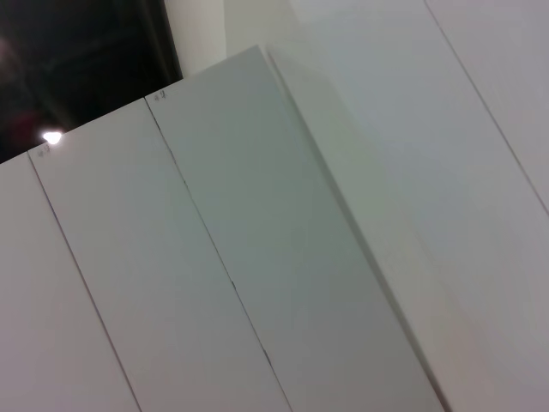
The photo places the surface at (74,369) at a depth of 4.7 ft.
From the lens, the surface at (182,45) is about 10.6 ft away.
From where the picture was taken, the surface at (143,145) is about 5.0 ft away.
